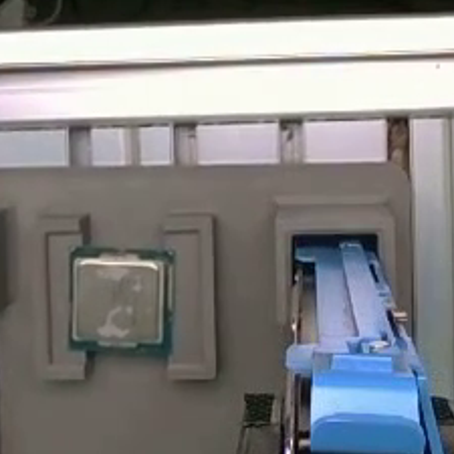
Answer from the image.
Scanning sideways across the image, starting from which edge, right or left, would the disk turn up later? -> left
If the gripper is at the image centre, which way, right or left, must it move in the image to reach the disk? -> right
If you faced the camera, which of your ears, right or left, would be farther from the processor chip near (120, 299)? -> left
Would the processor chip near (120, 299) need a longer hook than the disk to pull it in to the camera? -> yes
